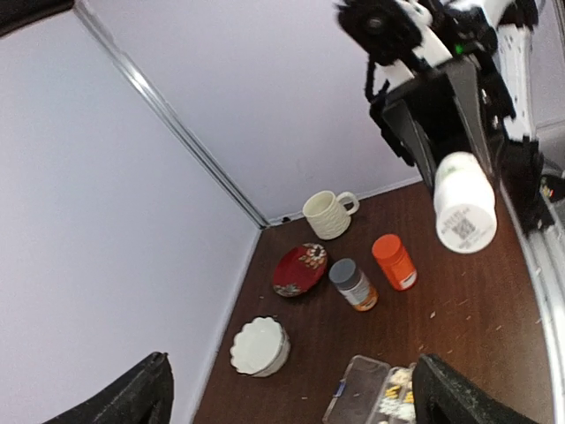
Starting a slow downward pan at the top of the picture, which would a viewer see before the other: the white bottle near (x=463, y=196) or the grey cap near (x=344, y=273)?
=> The white bottle.
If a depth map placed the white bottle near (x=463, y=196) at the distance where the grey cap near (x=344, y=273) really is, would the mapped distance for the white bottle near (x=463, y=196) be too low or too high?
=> Too high.
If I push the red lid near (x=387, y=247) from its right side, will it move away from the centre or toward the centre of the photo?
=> Toward the centre.
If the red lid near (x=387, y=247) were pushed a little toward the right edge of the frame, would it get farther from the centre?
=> Yes.
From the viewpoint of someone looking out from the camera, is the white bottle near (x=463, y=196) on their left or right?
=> Right.
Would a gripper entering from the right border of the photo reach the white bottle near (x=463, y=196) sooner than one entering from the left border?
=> Yes.
